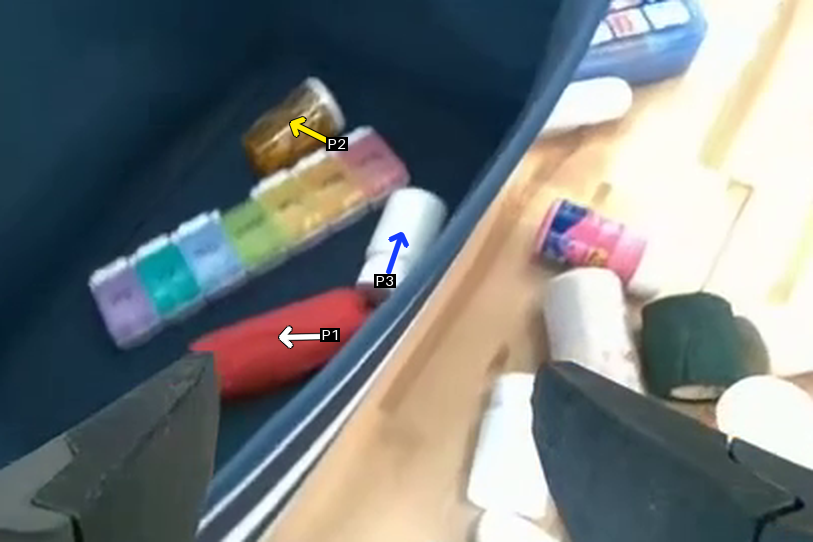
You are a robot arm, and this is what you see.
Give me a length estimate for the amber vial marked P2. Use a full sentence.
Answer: The maximum extent of the amber vial marked P2 is roughly 7.4 cm.
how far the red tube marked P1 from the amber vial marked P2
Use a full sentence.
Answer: distance from the red tube marked P1 to the amber vial marked P2 is roughly 16.0 cm
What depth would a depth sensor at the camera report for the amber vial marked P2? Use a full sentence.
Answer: The camera's distance to the amber vial marked P2 comes out to 46.2 cm.
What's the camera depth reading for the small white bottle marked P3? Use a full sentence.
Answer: In camera coordinates, the small white bottle marked P3 has a depth of 41.1 cm.
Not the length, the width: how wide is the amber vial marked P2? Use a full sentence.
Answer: The real width of the amber vial marked P2 is roughly 4.1 cm.
